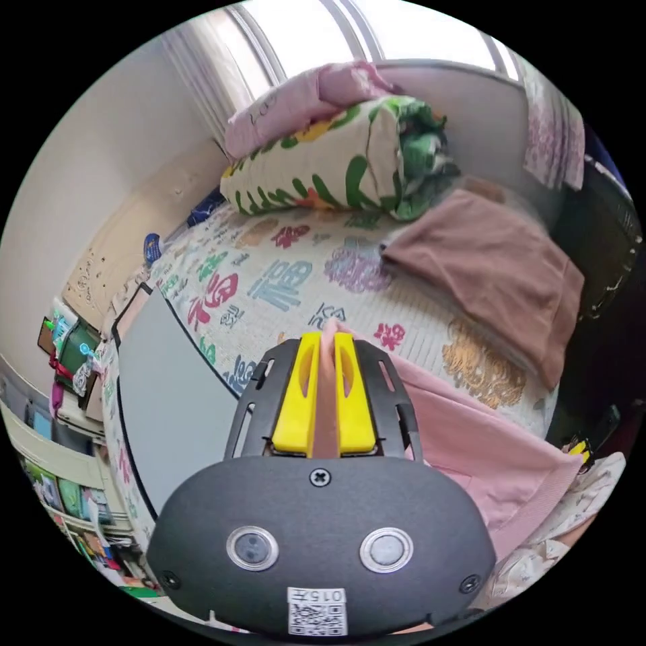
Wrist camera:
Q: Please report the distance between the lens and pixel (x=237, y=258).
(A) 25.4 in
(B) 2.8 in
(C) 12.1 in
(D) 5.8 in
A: A
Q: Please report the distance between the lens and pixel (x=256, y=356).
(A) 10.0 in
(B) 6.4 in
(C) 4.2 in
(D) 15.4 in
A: D
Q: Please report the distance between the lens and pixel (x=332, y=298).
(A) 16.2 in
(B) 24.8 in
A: A
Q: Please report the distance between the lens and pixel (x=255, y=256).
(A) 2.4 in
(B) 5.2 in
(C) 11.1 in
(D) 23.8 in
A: D
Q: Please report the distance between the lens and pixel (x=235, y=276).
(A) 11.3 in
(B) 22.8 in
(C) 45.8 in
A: B
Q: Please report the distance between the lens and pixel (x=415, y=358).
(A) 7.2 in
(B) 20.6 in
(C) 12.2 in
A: C
